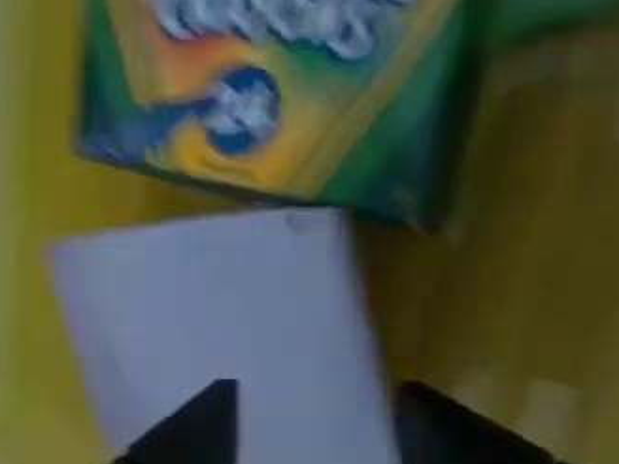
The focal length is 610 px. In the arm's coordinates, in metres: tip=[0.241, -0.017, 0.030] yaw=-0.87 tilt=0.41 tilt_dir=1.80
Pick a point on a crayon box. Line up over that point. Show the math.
Crayon box: pixel (285, 68)
Spot straight below the gripper: (343, 397)
Error right in the image ≈ -0.008 m
Error up in the image ≈ 0.060 m
Image right, in the arm's axes = (cos(yaw), sin(yaw)) = (cos(-0.87), sin(-0.87)) = (0.645, -0.764)
Image up, in the arm's axes = (-sin(yaw), cos(yaw)) = (0.764, 0.645)
Move = error right · image right + error up · image up = -0.008 · (0.645, -0.764) + 0.060 · (0.764, 0.645) = (0.041, 0.045) m
Goal = tip + move = (0.241, -0.017) + (0.041, 0.045) = (0.282, 0.028) m
Distance to move = √(0.041² + 0.045²) = 0.061 m
Lined up already (within 0.02 m)? 0.061 ≥ 0.02, so no
